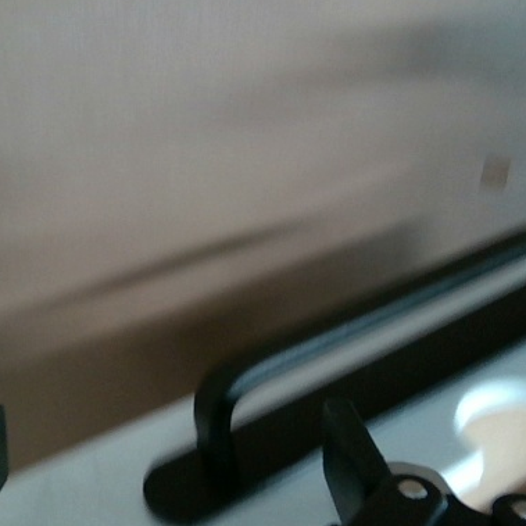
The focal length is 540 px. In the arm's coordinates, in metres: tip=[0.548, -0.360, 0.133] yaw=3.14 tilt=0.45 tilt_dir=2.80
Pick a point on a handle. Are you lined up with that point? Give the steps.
Handle: at (250, 369)
Going straight down, the gripper lands at: (73, 272)
Gap right in the picture ≈ 0.025 m
Gap up in the picture ≈ 0.012 m, after correcting for the viewing angle (in raw pixels, the point is below the landing spot)
Picture right, in the arm's axes = (cos(yaw), sin(yaw)) = (cos(3.14), sin(3.14)) = (-1.000, 0.002)
Picture up, in the arm's axes = (-sin(yaw), cos(yaw)) = (-0.002, -1.000)
Move = gap right * picture right + gap up * picture up = 0.025 * (-1.000, 0.002) + 0.012 * (-0.002, -1.000) = (-0.025, -0.012) m
Target = tip + move = (0.548, -0.360) + (-0.025, -0.012) = (0.523, -0.372) m
Length of the move = sqrt((-0.025)^2 + (-0.012)^2) = 0.028 m
Lined up (within 0.02 m)? 0.028 >= 0.02, so no
